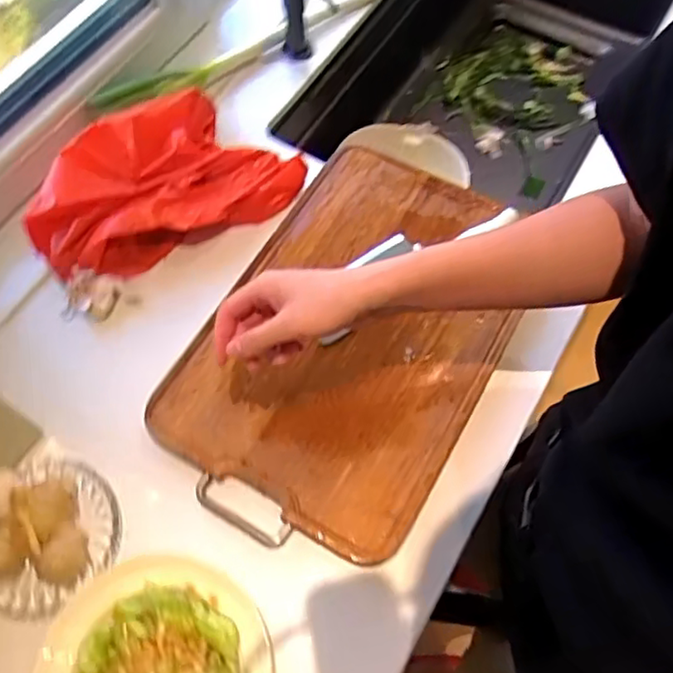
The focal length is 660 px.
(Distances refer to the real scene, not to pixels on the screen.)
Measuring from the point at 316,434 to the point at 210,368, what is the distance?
0.133m

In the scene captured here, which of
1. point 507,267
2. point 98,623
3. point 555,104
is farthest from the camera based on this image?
point 555,104

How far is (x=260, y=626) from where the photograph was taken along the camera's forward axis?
58.3cm

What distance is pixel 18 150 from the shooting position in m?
0.766

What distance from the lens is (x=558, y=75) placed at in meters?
1.206

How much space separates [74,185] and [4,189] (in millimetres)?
126

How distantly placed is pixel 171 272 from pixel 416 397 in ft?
1.077

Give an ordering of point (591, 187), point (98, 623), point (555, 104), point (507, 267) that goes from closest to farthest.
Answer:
point (507, 267), point (98, 623), point (591, 187), point (555, 104)

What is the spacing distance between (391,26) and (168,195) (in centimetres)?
51.9

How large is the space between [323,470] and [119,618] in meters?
0.224

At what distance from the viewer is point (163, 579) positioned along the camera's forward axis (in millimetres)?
590

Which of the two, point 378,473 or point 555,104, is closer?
point 378,473

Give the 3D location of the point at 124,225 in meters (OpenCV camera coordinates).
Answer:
(-0.233, -0.122, 0.720)

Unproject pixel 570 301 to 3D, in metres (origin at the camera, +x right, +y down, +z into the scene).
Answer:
(0.190, -0.028, 0.533)

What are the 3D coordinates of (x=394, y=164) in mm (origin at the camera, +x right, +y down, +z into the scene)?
(70, -208, 794)

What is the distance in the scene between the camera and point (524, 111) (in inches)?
44.79

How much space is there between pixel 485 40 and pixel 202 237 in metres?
0.764

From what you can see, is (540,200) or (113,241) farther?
(540,200)

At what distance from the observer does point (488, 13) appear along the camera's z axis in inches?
48.36

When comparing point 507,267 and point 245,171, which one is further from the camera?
point 245,171

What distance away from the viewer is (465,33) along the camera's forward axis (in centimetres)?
121.2

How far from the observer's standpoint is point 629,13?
1.140 meters

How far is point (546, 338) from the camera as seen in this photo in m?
0.716
